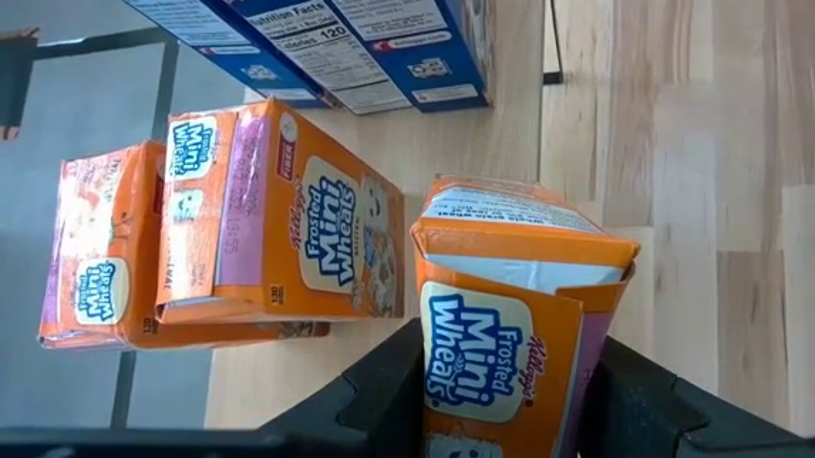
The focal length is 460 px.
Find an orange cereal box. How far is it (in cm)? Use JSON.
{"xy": [282, 235], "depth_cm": 15.0}
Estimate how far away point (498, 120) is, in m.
0.251
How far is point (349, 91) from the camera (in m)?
0.246
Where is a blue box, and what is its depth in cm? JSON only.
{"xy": [396, 54], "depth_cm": 20.5}
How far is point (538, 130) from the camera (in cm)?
24.5
